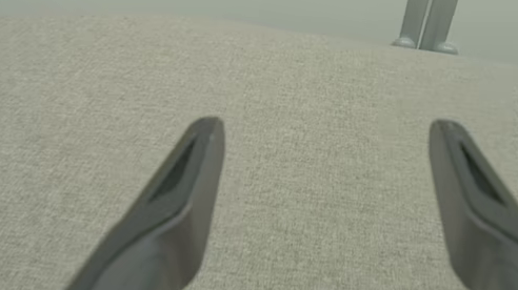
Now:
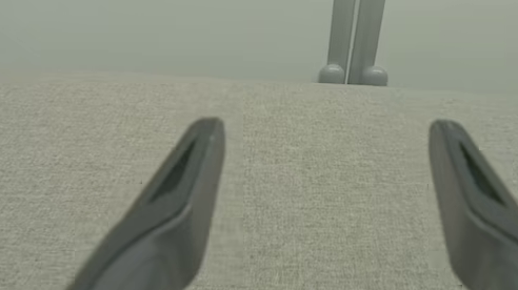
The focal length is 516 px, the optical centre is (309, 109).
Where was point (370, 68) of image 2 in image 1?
[440, 46]
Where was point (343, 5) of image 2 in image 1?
out of view
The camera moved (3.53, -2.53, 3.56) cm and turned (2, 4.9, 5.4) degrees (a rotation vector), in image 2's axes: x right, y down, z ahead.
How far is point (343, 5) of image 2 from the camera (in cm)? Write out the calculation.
Same point in image 1: out of view, so can't triangulate
Estimated depth: about 75.4 cm
